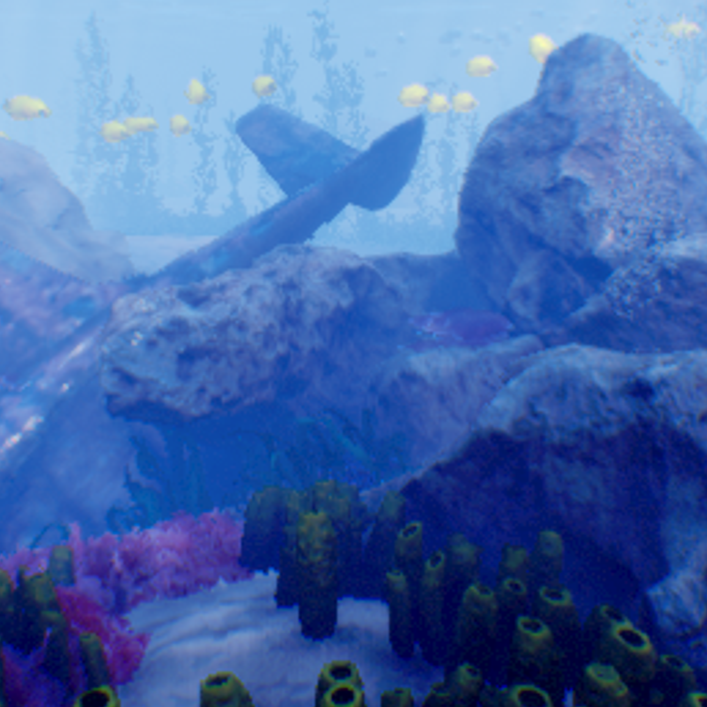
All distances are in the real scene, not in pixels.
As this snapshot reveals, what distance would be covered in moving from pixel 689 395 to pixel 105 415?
7.43 meters

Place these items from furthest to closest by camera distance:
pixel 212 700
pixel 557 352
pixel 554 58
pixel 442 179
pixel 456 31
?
pixel 456 31, pixel 442 179, pixel 554 58, pixel 557 352, pixel 212 700

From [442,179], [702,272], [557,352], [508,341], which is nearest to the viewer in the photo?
[557,352]

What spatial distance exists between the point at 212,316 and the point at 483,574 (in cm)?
433

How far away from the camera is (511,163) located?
32.3 ft

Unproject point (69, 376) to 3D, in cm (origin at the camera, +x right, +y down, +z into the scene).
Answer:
(-344, 19, 1071)

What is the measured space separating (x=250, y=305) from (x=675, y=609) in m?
5.62

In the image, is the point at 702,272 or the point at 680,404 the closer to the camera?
the point at 680,404

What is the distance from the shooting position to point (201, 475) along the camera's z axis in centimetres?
908

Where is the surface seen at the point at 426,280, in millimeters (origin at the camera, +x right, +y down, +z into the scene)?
(976, -1101, 12159)

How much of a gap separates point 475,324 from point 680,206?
2.50m

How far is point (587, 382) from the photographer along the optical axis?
5421 millimetres

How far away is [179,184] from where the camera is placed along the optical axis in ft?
166

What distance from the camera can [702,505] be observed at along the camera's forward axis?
4.88 m

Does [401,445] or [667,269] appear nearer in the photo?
[667,269]

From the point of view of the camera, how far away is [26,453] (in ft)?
34.0

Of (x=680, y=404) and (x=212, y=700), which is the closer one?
(x=212, y=700)

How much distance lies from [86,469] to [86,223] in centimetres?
622

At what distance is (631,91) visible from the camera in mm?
9393

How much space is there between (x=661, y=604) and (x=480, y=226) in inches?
267

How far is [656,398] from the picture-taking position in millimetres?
5114

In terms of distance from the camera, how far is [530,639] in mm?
3798

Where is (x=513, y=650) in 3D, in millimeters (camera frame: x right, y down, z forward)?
(624, 1119, 3863)
